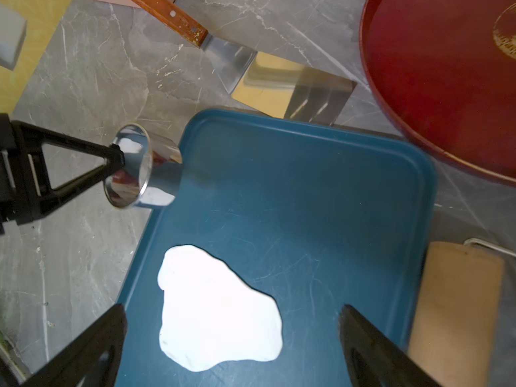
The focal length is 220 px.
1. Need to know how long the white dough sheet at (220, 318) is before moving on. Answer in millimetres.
Approximately 127 millimetres.
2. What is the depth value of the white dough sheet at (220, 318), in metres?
Approximately 0.231 metres.
